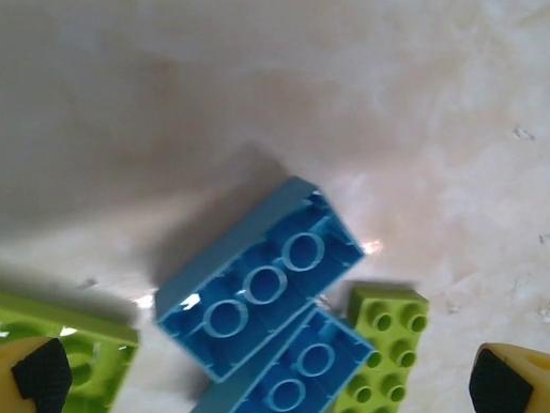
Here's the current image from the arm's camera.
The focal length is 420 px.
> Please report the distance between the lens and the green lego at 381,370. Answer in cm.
It's roughly 17.4 cm from the lens.
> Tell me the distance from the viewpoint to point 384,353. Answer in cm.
It's 17.2 cm away.
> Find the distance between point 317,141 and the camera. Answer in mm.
I'd say 150 mm.
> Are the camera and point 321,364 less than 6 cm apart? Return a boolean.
False
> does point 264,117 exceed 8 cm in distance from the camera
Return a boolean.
True
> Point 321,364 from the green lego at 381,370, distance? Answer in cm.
Approximately 3.9 cm.
